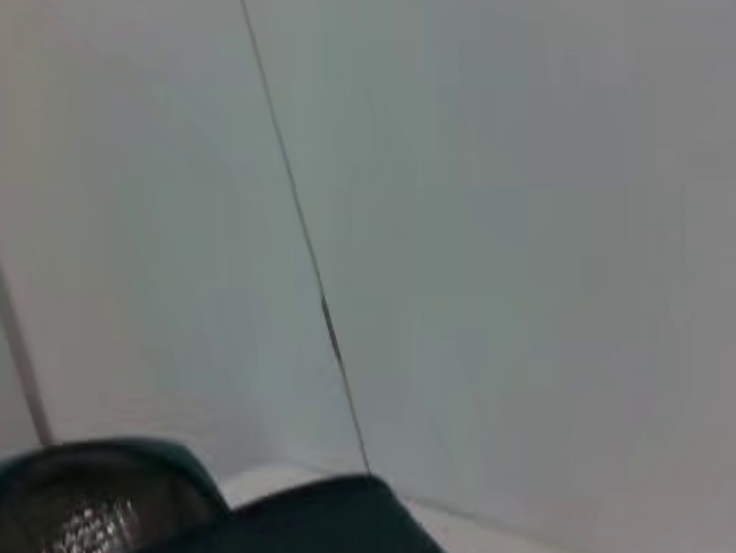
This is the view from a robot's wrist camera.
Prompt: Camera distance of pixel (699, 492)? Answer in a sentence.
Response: Looking through the camera, pixel (699, 492) is about 19.0 in away.

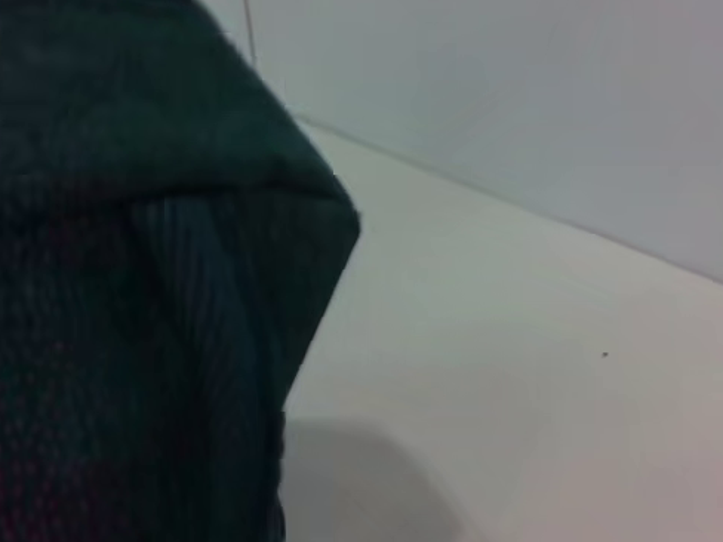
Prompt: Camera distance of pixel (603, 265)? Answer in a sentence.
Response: Looking through the camera, pixel (603, 265) is about 16.9 in away.

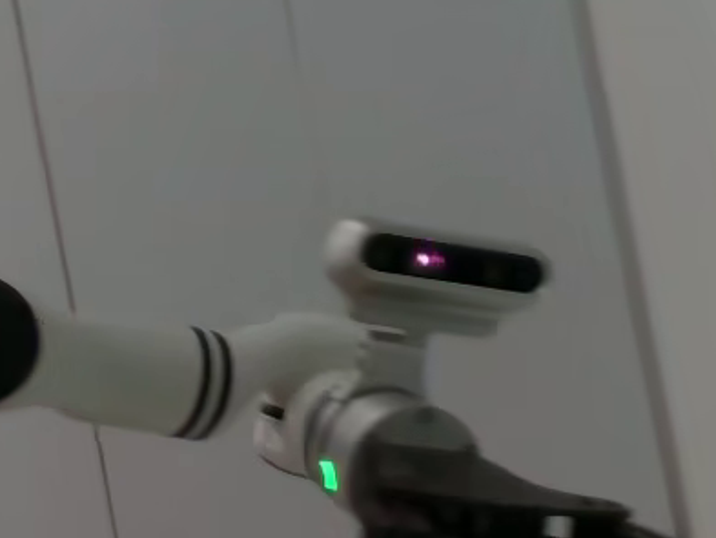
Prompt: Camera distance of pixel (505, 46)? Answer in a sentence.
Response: Looking through the camera, pixel (505, 46) is about 56.7 in away.

